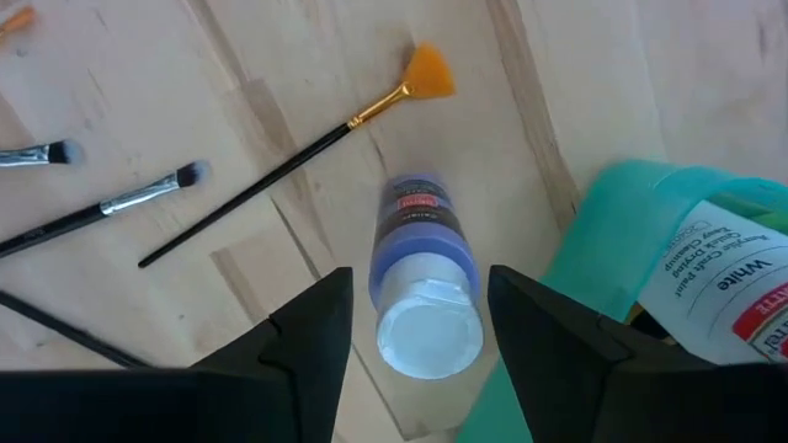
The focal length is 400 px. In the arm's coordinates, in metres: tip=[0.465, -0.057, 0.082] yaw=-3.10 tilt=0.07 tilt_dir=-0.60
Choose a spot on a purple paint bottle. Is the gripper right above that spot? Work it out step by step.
Purple paint bottle: at (424, 266)
Spot straight below the gripper: (432, 286)
Gap right in the picture ≈ -0.003 m
Gap up in the picture ≈ 0.007 m
Picture right, in the arm's axes = (cos(yaw), sin(yaw)) = (cos(-3.10), sin(-3.10)) = (-0.999, -0.042)
Picture up, in the arm's axes = (-sin(yaw), cos(yaw)) = (0.042, -0.999)
Move = gap right × picture right + gap up × picture up = -0.003 × (-0.999, -0.042) + 0.007 × (0.042, -0.999) = (0.003, -0.007) m
Target = tip + move = (0.465, -0.057) + (0.003, -0.007) = (0.468, -0.064) m
Length of the move = √(0.003² + (-0.007)²) = 0.008 m
Lined up (within 0.02 m)? 0.008 < 0.02, so yes
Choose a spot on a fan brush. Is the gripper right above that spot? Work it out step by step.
Fan brush: at (424, 71)
Spot straight below the gripper: (432, 286)
Gap right in the picture ≈ -0.003 m
Gap up in the picture ≈ 0.058 m
Picture right, in the arm's axes = (cos(yaw), sin(yaw)) = (cos(-3.10), sin(-3.10)) = (-0.999, -0.042)
Picture up, in the arm's axes = (-sin(yaw), cos(yaw)) = (0.042, -0.999)
Move = gap right × picture right + gap up × picture up = -0.003 × (-0.999, -0.042) + 0.058 × (0.042, -0.999) = (0.005, -0.058) m
Target = tip + move = (0.465, -0.057) + (0.005, -0.058) = (0.470, -0.115) m
Length of the move = √(0.005² + (-0.058)²) = 0.058 m
Lined up (within 0.02 m)? 0.058 ≥ 0.02, so no
